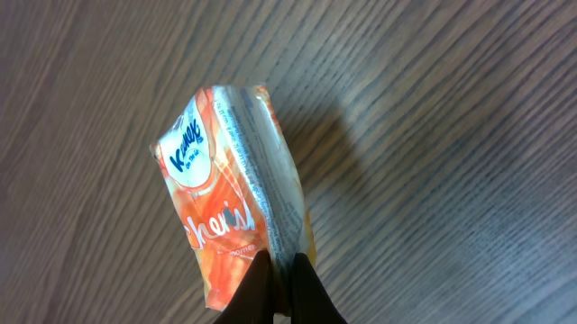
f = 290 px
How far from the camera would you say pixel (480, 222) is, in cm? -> 17.3 cm
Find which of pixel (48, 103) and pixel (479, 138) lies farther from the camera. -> Pixel (48, 103)
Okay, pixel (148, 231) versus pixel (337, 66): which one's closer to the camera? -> Pixel (337, 66)
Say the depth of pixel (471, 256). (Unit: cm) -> 17.7 cm
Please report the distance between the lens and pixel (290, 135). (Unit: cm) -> 19.7 cm
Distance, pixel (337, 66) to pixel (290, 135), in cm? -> 5.3 cm
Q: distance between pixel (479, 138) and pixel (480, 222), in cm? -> 5.1 cm
